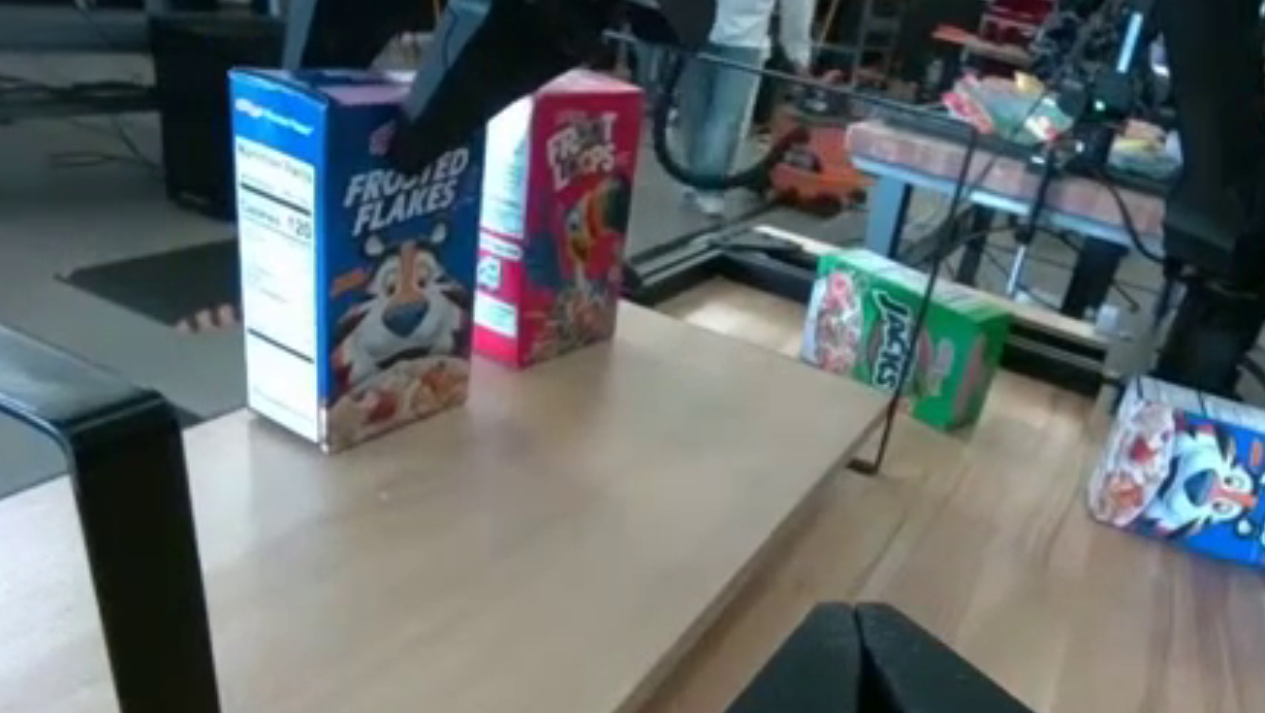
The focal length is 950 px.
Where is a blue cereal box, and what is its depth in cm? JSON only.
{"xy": [1240, 481], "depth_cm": 47.2}
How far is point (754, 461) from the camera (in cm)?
39.8
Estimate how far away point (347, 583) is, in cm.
27.7
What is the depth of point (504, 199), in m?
0.391
